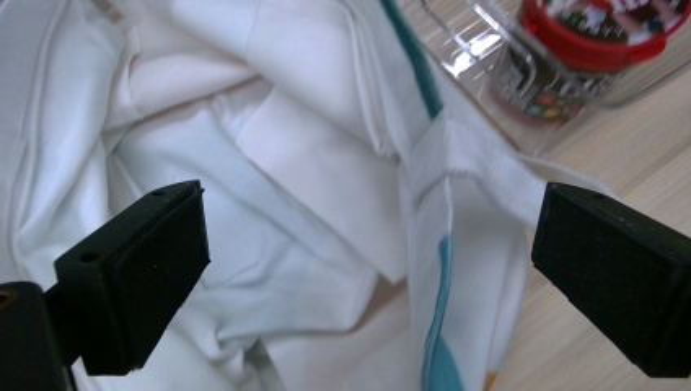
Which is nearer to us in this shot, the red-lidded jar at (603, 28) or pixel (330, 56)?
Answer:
red-lidded jar at (603, 28)
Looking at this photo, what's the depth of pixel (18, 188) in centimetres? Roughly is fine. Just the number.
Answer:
19
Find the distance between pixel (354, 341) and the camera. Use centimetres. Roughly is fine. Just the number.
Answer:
19
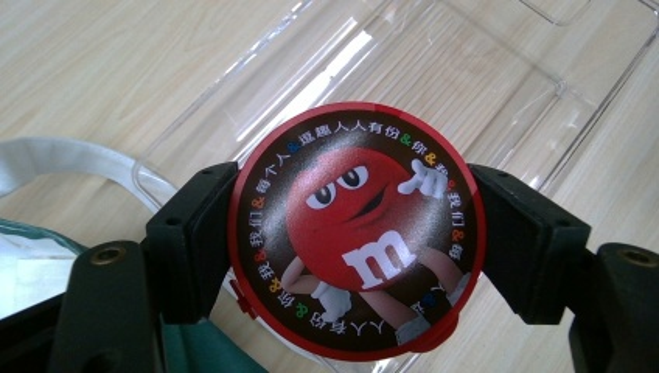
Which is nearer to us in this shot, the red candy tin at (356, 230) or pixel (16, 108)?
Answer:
red candy tin at (356, 230)
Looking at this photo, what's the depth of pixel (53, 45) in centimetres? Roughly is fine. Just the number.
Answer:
27
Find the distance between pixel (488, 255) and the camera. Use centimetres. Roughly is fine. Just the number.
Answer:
9
